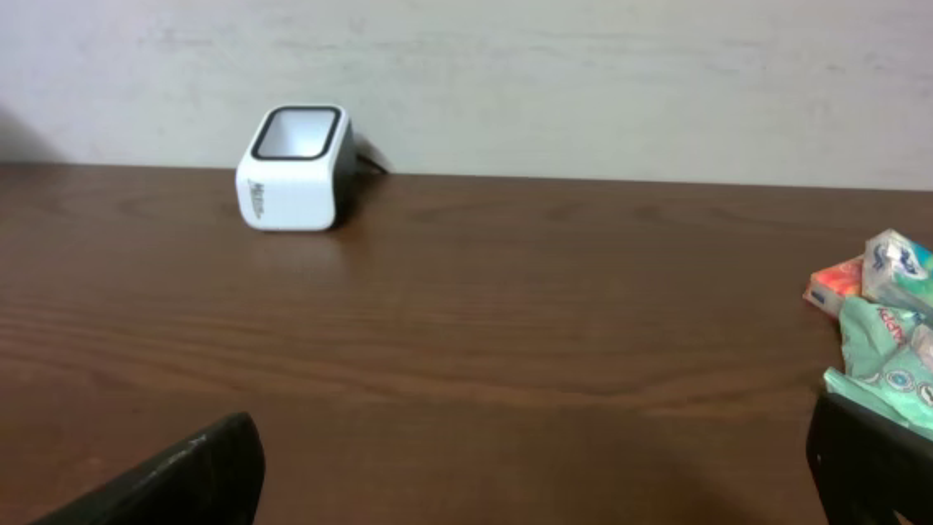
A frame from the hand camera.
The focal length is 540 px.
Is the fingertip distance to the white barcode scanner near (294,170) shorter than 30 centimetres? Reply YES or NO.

NO.

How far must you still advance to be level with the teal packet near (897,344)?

19.6 centimetres.

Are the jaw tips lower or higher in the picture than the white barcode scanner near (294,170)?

Lower.

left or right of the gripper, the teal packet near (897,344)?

Right.

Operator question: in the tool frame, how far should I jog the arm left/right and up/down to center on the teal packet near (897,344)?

22.1 centimetres to the right, 10.6 centimetres down.

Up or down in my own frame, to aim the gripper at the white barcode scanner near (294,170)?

Down.

